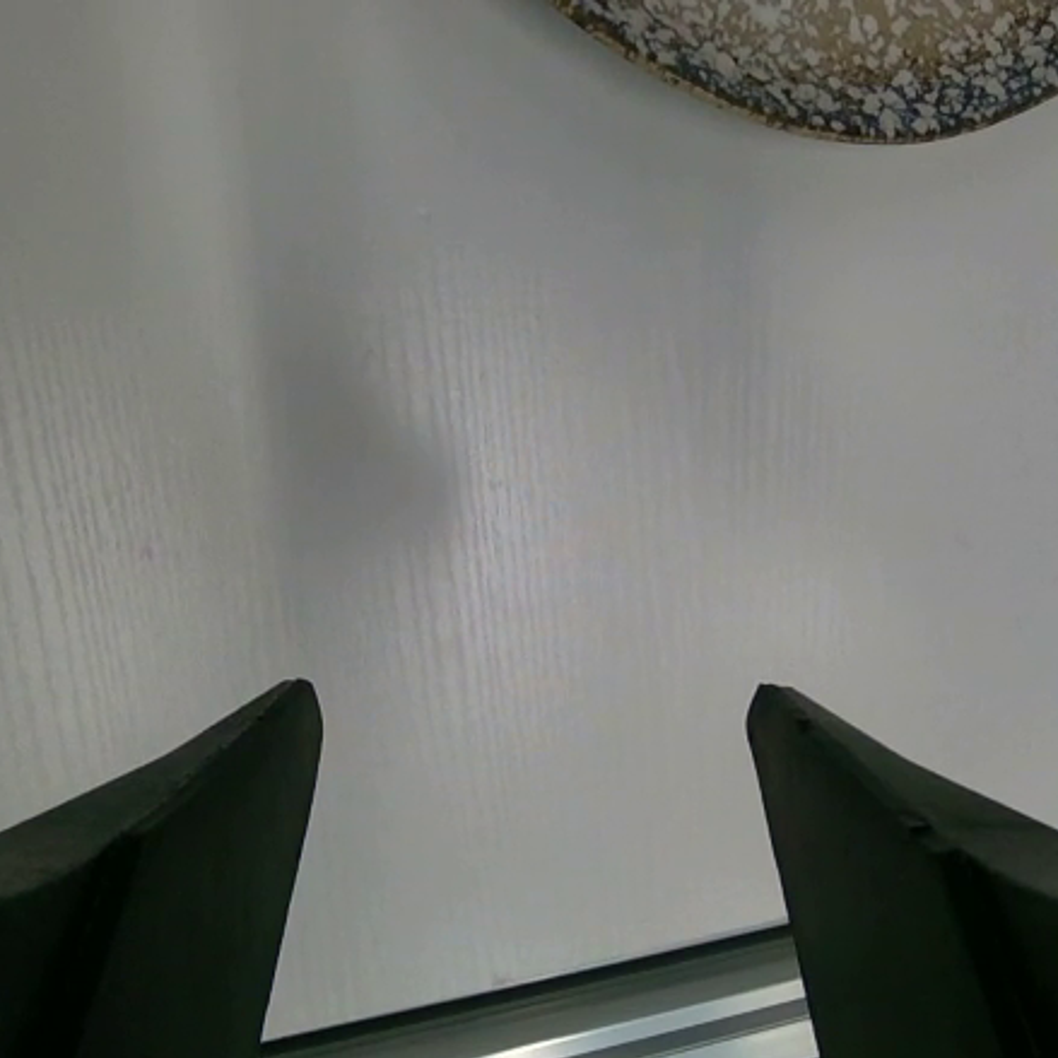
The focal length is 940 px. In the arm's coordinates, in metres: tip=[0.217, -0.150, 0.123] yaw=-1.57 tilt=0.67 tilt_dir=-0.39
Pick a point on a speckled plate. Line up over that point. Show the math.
Speckled plate: at (847, 71)
Going straight down, the gripper lands at: (424, 557)
Gap right in the picture ~ 0.108 m
Gap up in the picture ~ 0.126 m
Picture right, in the arm's axes = (cos(yaw), sin(yaw)) = (cos(-1.57), sin(-1.57)) = (0.001, -1.000)
Picture up, in the arm's axes = (-sin(yaw), cos(yaw)) = (1.000, 0.001)
Move = gap right * picture right + gap up * picture up = 0.108 * (0.001, -1.000) + 0.126 * (1.000, 0.001) = (0.126, -0.108) m
Goal = tip + move = (0.217, -0.150) + (0.126, -0.108) = (0.343, -0.258) m
Length of the move = sqrt(0.126**2 + (-0.108)**2) = 0.166 m
Lined up already (within 0.02 m)? 0.166 >= 0.02, so no
